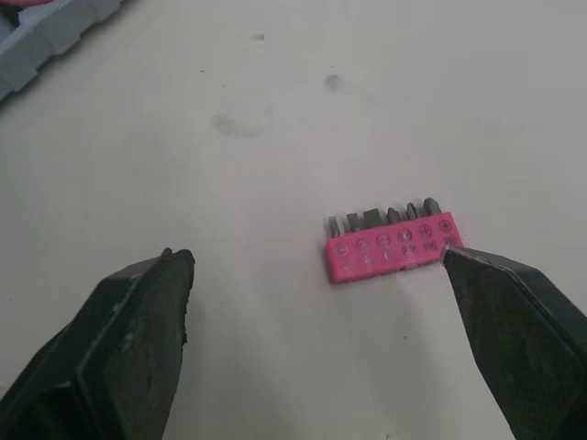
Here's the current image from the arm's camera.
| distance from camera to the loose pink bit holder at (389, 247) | 13.5 cm |
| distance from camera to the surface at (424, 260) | 13.4 cm |
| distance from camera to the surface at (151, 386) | 6.6 cm |
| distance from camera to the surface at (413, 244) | 13.5 cm |
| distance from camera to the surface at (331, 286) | 13.6 cm |
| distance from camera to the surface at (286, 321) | 12.9 cm |
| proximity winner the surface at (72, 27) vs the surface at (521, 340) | The surface at (521, 340) |
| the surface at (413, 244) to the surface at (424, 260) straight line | 0.7 cm |
